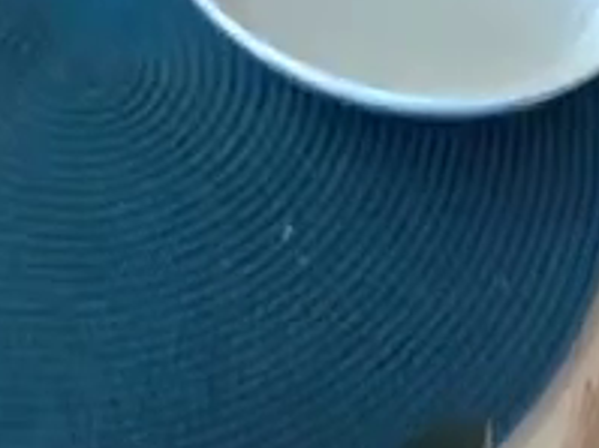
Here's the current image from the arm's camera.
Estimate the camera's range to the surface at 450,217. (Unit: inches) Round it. 14 in
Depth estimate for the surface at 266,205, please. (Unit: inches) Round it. 14 in
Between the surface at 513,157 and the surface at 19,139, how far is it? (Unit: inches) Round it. 7 in
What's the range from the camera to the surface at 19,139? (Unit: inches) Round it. 14 in
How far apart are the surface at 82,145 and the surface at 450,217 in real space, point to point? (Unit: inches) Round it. 5 in
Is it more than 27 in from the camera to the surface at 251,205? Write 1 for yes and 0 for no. 0
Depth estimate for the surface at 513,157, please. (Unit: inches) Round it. 14 in
